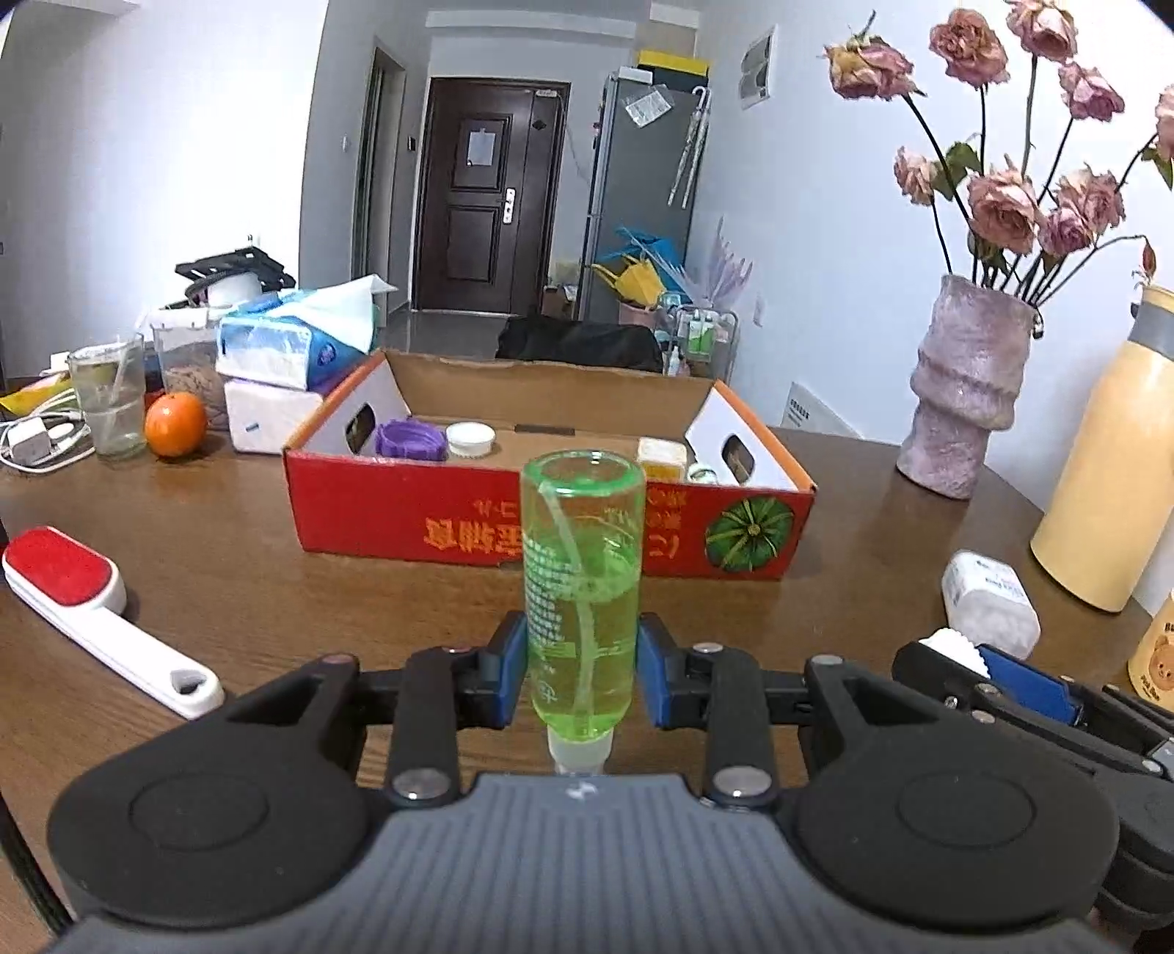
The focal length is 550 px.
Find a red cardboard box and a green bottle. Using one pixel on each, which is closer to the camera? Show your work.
Red cardboard box: at (356, 505), depth ≈ 31.1 cm
Green bottle: at (580, 498), depth ≈ 12.9 cm
Compare the depths: 12.9 < 31.1
Closer to the camera: green bottle
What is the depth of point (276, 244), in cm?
223.4
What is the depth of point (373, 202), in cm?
333.8
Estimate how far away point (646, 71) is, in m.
2.36
